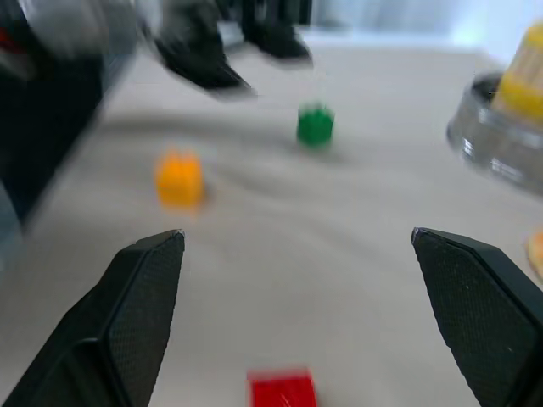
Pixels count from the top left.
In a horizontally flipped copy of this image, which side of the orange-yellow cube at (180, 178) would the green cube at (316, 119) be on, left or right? Left
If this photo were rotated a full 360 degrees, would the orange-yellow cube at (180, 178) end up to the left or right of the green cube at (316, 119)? Left
